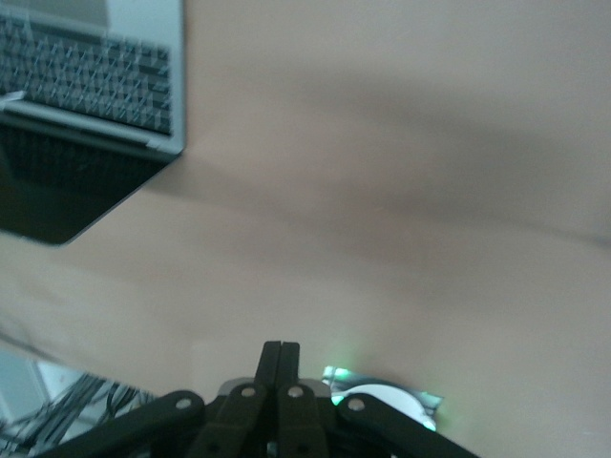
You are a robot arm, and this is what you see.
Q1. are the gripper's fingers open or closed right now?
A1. closed, fingers together

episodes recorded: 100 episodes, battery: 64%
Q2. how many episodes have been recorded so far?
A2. 100 episodes

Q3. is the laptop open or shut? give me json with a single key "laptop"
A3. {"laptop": "open"}

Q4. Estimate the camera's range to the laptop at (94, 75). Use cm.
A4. 43.2cm

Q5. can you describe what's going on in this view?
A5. the view looks at a pale, mostly bare tabletop with part of an open laptop in the top left corner. a black gripper reaches in from the bottom, with a round white object and some green glowing light just behind it. a bunch of dark cables shows past the table edge at the bottom left.

